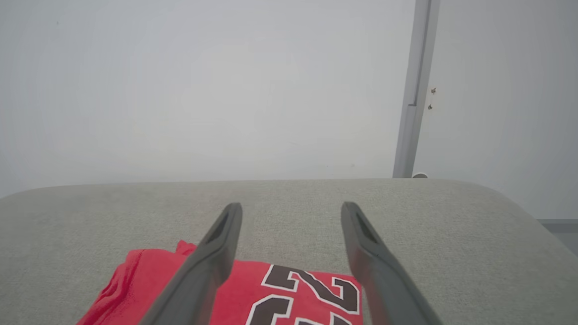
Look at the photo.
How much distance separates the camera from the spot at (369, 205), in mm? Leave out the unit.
364
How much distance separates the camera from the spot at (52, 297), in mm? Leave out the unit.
253
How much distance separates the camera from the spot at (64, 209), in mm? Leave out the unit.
419
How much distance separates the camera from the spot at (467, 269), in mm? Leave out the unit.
252
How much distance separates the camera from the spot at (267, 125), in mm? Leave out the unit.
621
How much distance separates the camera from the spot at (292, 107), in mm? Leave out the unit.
601
